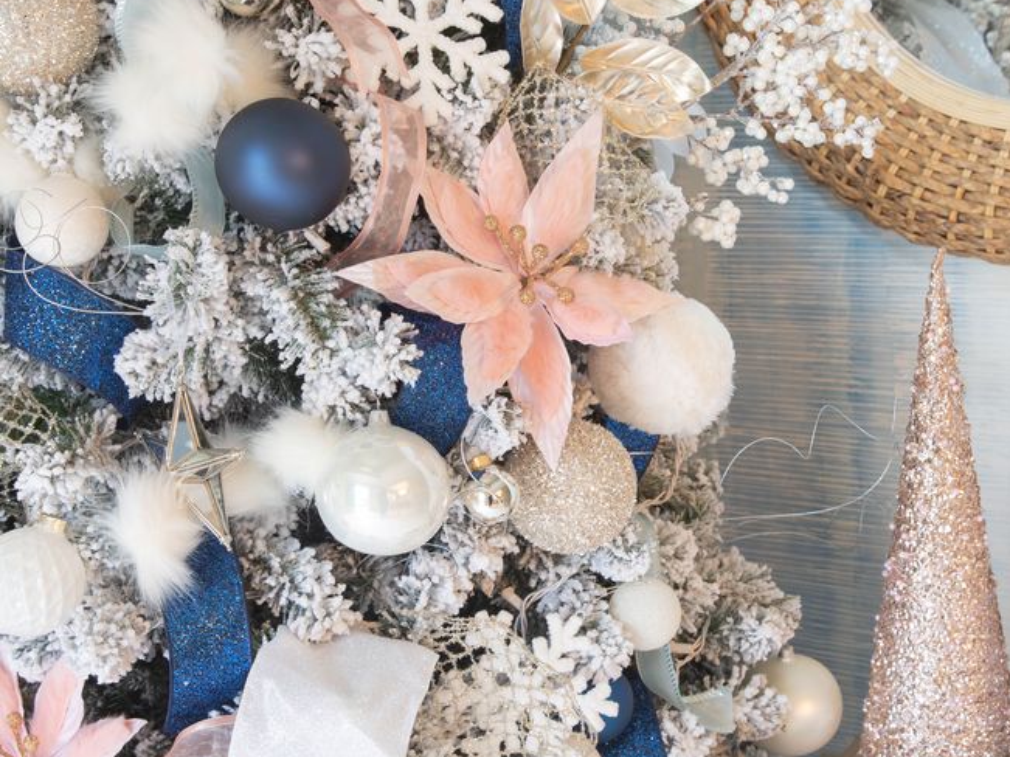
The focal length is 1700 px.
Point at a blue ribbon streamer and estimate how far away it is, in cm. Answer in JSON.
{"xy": [208, 638], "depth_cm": 94.3}
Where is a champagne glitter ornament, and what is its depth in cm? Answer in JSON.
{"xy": [937, 619], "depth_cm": 109.5}
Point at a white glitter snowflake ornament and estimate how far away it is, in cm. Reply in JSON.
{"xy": [439, 30], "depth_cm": 96.8}
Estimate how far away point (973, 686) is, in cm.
109.7
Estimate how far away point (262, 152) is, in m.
0.867
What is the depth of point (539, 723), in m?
0.965
